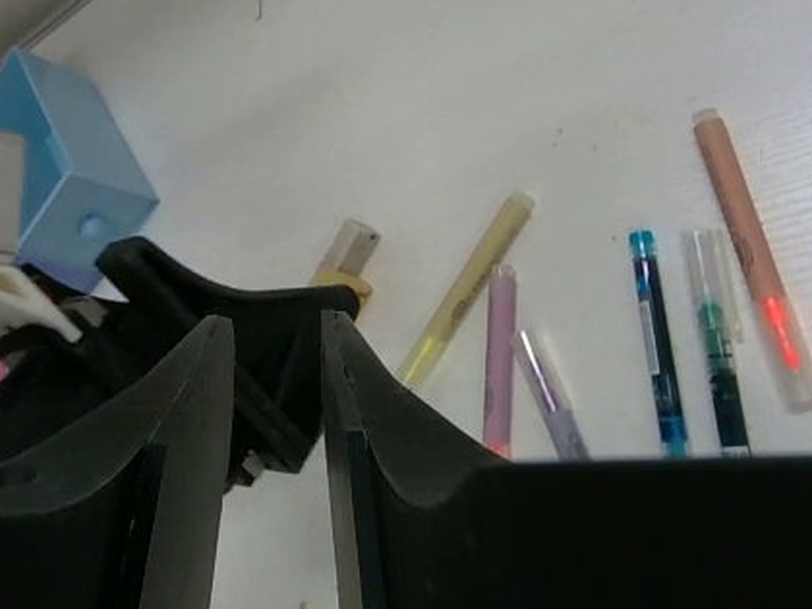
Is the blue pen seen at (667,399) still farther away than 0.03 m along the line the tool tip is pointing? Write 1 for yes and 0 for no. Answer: 1
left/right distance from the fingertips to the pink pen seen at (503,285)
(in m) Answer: right by 0.098
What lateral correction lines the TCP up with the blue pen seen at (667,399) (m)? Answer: right by 0.147
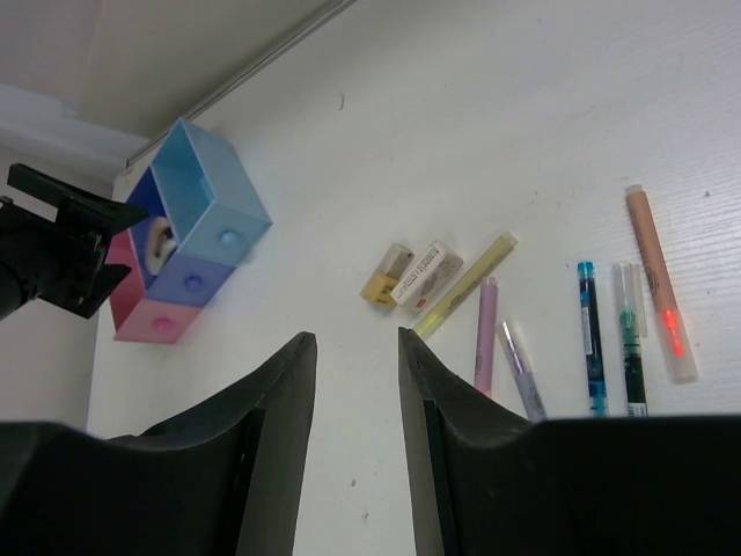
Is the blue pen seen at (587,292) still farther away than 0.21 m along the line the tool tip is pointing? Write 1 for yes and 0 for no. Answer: 0
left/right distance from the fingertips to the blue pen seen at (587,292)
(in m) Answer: right by 0.141
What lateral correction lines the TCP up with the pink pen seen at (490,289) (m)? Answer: right by 0.090
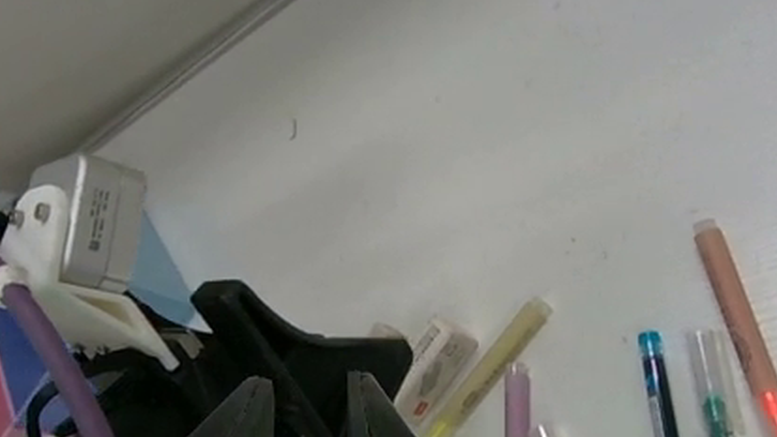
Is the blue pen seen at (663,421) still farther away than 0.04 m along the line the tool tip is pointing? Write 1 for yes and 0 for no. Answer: 1
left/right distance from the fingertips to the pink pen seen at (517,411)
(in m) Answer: right by 0.094
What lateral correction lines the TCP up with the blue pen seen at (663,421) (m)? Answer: right by 0.146
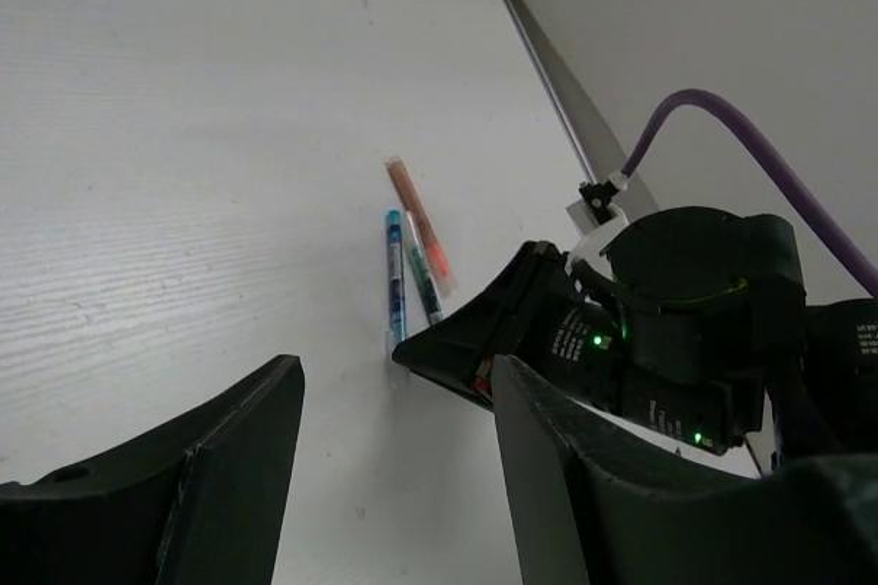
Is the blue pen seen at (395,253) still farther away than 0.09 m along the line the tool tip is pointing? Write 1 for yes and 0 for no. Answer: 1
